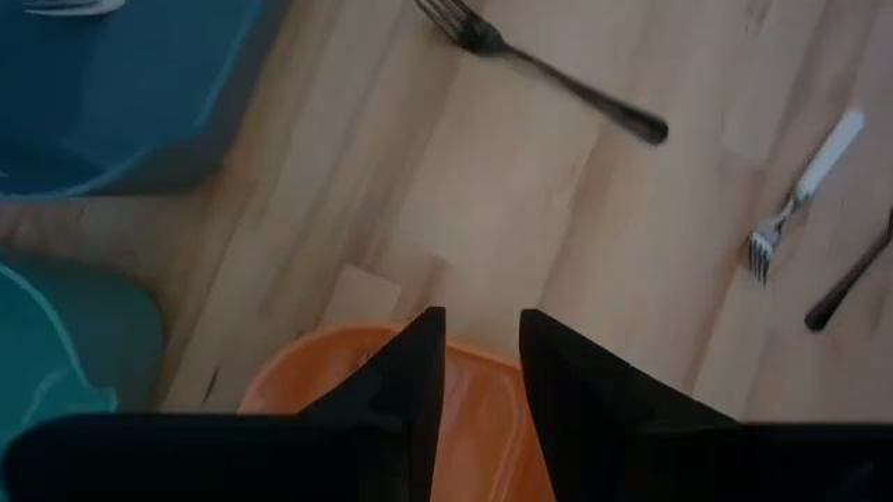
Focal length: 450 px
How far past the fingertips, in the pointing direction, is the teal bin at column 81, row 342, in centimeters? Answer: 5 centimeters
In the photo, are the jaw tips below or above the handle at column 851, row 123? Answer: below
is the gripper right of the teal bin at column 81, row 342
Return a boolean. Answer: true
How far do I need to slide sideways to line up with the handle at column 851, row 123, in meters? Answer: 0.31 meters to the right
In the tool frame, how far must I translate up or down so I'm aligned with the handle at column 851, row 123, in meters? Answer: 0.03 meters up
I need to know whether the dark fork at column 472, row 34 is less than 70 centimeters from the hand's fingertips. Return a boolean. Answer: true
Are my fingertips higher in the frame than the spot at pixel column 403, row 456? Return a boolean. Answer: true
